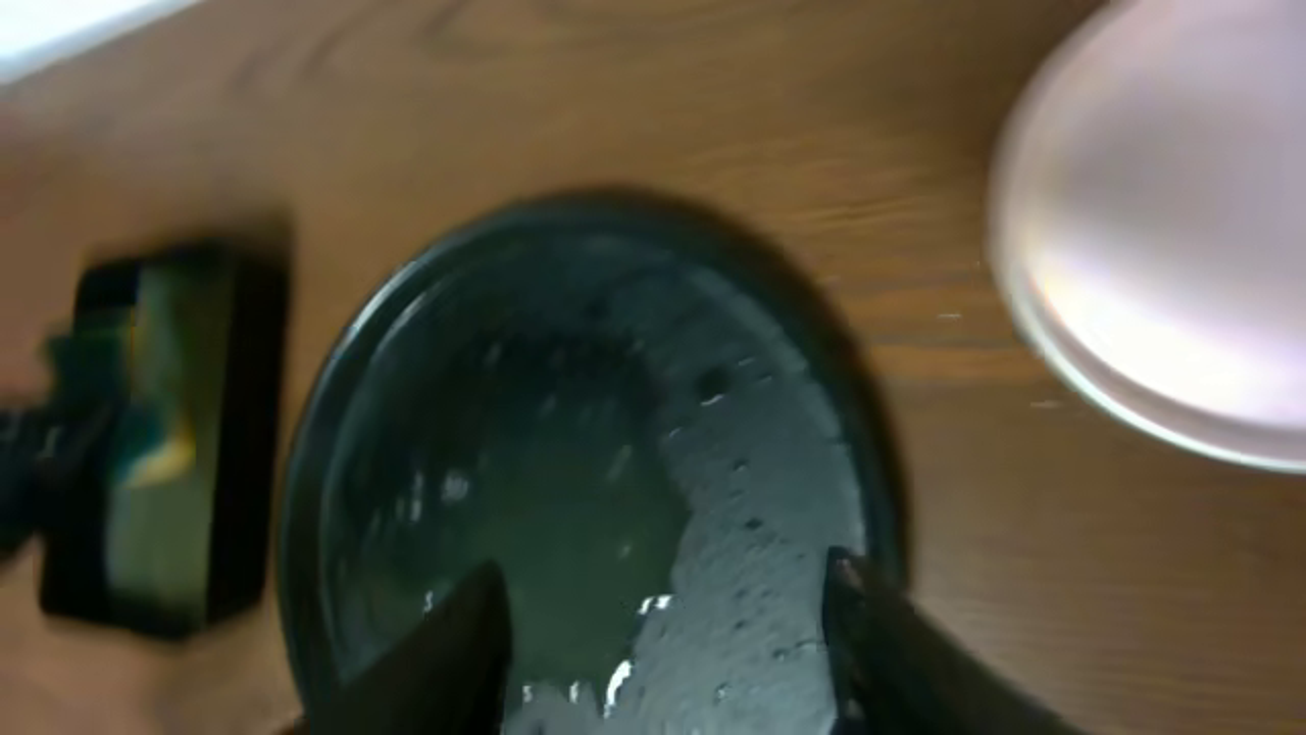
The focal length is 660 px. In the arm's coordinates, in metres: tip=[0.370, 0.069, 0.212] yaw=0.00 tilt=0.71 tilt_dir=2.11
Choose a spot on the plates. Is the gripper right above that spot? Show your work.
Plates: pixel (1180, 231)
Where the gripper would land: (848, 521)
Offset right in the image ~ 0.129 m
Offset up in the image ~ 0.112 m
Image right, in the arm's axes = (cos(yaw), sin(yaw)) = (cos(0.00), sin(0.00)) = (1.000, 0.000)
Image up, in the arm's axes = (-sin(yaw), cos(yaw)) = (0.000, 1.000)
Move = offset right * image right + offset up * image up = 0.129 * (1.000, 0.000) + 0.112 * (0.000, 1.000) = (0.129, 0.112) m
Goal = tip + move = (0.370, 0.069) + (0.129, 0.112) = (0.499, 0.181) m
Length of the move = sqrt(0.129**2 + 0.112**2) = 0.171 m
Lined up (within 0.02 m)? 0.171 >= 0.02, so no
